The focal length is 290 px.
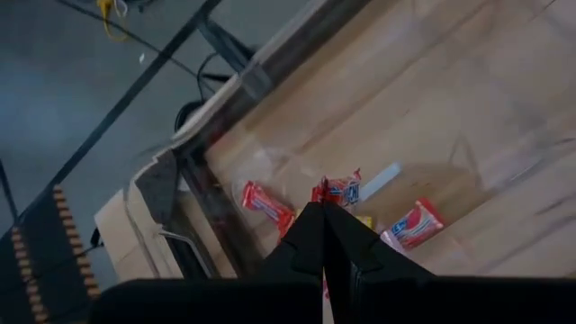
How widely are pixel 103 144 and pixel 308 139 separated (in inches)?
71.13

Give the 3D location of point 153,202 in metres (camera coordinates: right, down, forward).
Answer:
(-0.139, 0.039, 0.296)

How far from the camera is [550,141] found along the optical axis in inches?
7.50

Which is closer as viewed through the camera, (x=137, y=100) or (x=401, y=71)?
(x=401, y=71)

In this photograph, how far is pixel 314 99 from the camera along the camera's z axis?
258 millimetres

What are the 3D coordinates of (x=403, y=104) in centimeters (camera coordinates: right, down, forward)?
(8.9, -4.7, 22.8)

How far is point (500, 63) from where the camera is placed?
0.668ft

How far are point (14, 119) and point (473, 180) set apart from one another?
2883 millimetres

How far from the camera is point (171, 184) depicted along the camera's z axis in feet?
0.947

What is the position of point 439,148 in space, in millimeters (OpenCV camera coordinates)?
(112, -12, 217)

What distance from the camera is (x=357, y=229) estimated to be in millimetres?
79

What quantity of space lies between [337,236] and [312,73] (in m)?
0.209

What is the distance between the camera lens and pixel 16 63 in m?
2.120

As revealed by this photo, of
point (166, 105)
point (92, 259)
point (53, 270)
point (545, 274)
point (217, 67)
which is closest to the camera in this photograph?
point (545, 274)

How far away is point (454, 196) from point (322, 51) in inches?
6.30

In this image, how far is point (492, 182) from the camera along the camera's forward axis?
202mm

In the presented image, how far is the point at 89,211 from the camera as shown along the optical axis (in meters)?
1.700

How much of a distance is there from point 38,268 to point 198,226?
2.307m

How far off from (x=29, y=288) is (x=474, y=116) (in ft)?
8.743

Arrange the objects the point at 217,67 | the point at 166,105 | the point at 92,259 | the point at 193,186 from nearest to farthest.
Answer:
the point at 193,186 → the point at 217,67 → the point at 166,105 → the point at 92,259

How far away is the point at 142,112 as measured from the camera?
5.113ft

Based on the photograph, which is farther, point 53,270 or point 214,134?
point 53,270

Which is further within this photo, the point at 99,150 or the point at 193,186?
the point at 99,150
